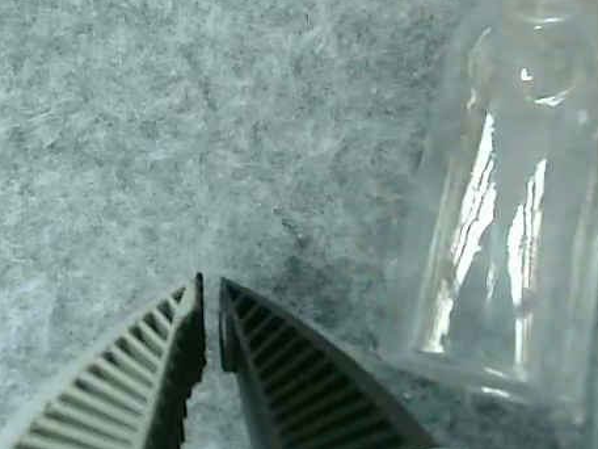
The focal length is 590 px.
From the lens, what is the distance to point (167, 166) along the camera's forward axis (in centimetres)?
15.6

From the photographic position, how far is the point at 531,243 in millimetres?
149

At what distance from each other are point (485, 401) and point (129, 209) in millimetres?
102

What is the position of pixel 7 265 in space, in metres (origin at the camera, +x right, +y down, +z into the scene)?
(-0.075, 0.011, 0.149)

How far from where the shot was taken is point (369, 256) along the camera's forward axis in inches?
6.01

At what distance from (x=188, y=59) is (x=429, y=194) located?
7.5 centimetres

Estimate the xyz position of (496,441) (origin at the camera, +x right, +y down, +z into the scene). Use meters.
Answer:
(0.048, 0.052, 0.145)

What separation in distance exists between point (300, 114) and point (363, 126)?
17mm

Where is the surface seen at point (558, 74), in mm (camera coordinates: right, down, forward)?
(68, -39, 159)

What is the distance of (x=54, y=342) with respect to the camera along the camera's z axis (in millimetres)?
146

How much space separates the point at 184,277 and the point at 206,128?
41mm

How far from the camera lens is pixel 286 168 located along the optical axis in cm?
15.7

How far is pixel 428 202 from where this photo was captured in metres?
0.15

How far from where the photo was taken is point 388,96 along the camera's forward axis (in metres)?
0.16

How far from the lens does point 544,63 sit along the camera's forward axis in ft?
0.53

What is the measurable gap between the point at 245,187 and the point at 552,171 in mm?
78

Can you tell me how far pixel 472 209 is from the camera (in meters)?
0.15

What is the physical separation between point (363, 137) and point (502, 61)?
0.139ft
